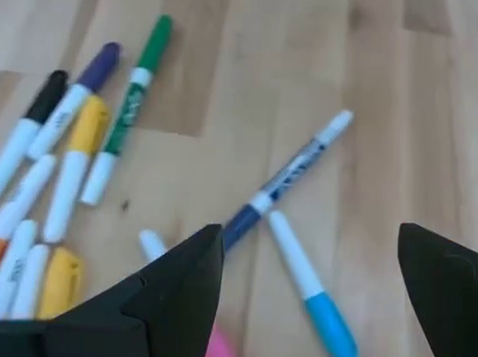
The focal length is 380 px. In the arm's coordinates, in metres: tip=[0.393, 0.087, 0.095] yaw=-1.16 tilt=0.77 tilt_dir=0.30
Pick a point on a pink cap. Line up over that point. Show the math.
Pink cap: at (218, 355)
Spot straight below the gripper: (271, 282)
Gap right in the picture ≈ -0.026 m
Gap up in the picture ≈ -0.035 m
Picture right, in the arm's axes = (cos(yaw), sin(yaw)) = (cos(-1.16), sin(-1.16)) = (0.399, -0.917)
Picture up, in the arm's axes = (-sin(yaw), cos(yaw)) = (0.917, 0.399)
Move = gap right × picture right + gap up × picture up = -0.026 × (0.399, -0.917) + (-0.035) × (0.917, 0.399) = (-0.042, 0.010) m
New position = tip + move = (0.393, 0.087) + (-0.042, 0.010) = (0.351, 0.097) m
Length of the move = √((-0.042)² + 0.010²) = 0.043 m
Lined up before moving (within 0.02 m)? 0.043 ≥ 0.02, so no
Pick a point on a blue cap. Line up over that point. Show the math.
Blue cap: at (92, 79)
Spot straight below the gripper: (271, 282)
Gap right in the picture ≈ -0.112 m
Gap up in the picture ≈ 0.116 m
Picture right, in the arm's axes = (cos(yaw), sin(yaw)) = (cos(-1.16), sin(-1.16)) = (0.399, -0.917)
Picture up, in the arm's axes = (-sin(yaw), cos(yaw)) = (0.917, 0.399)
Move = gap right × picture right + gap up × picture up = -0.112 × (0.399, -0.917) + 0.116 × (0.917, 0.399) = (0.062, 0.149) m
New position = tip + move = (0.393, 0.087) + (0.062, 0.149) = (0.455, 0.236) m
Length of the move = √(0.062² + 0.149²) = 0.161 m
Lined up before moving (within 0.02 m)? 0.161 ≥ 0.02, so no
